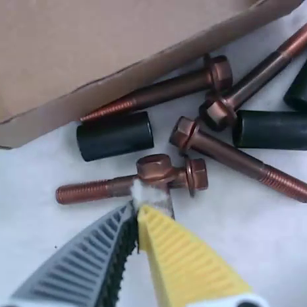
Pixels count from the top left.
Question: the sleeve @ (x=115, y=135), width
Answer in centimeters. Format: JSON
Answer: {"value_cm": 2.1}

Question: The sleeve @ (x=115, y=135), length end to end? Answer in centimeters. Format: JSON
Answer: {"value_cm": 3.7}

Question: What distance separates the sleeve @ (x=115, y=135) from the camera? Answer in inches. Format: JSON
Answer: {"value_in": 5.7}

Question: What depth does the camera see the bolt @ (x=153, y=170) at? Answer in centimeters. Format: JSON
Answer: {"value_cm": 14.3}

